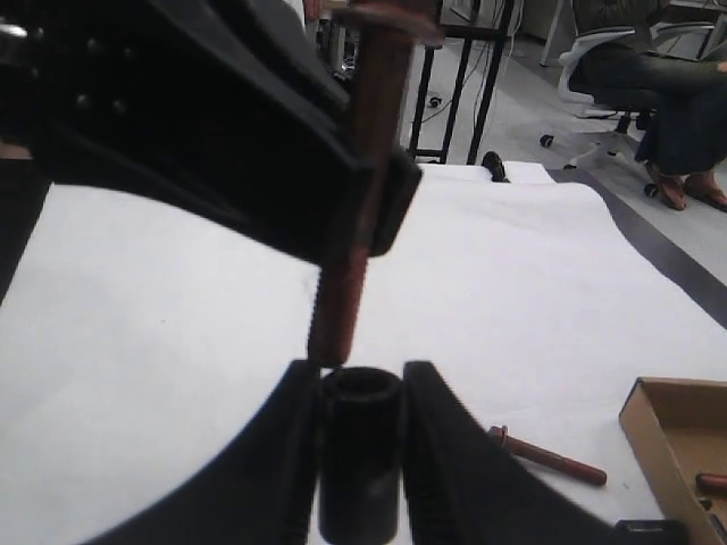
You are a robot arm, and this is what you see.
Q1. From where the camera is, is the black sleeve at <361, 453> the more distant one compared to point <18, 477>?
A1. nope

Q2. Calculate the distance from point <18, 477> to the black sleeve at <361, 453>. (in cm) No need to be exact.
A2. About 30 cm, straight-line.

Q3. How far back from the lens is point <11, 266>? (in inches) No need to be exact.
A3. The depth is 18 in.

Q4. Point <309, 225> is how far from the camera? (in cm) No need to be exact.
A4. 10 cm from the camera.

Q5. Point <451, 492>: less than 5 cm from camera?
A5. nope

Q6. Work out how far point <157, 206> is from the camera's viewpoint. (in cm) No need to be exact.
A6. It's 56 cm away.

